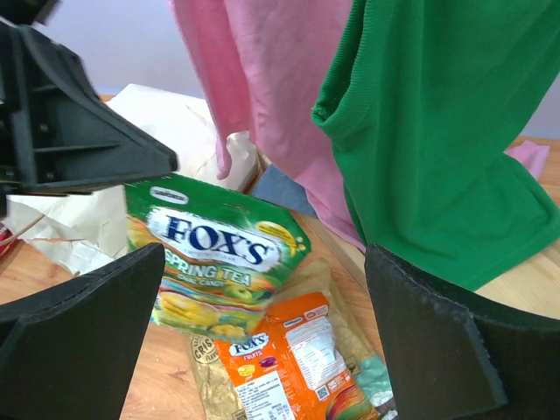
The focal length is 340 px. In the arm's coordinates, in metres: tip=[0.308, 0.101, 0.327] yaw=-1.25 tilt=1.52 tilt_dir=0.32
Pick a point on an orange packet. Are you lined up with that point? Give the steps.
Orange packet: at (289, 374)
Spot straight below the gripper: (300, 374)
Gap right in the image ≈ -0.012 m
Gap up in the image ≈ 0.001 m
Image right, in the arm's axes = (cos(yaw), sin(yaw)) = (cos(-1.25), sin(-1.25)) = (0.315, -0.949)
Image up, in the arm's axes = (-sin(yaw), cos(yaw)) = (0.949, 0.315)
Move = gap right · image right + gap up · image up = -0.012 · (0.315, -0.949) + 0.001 · (0.949, 0.315) = (-0.003, 0.012) m
New position = tip + move = (0.308, 0.101) + (-0.003, 0.012) = (0.305, 0.113) m
Distance to move = √((-0.003)² + 0.012²) = 0.012 m
Lined up (within 0.02 m)? 0.012 < 0.02, so yes
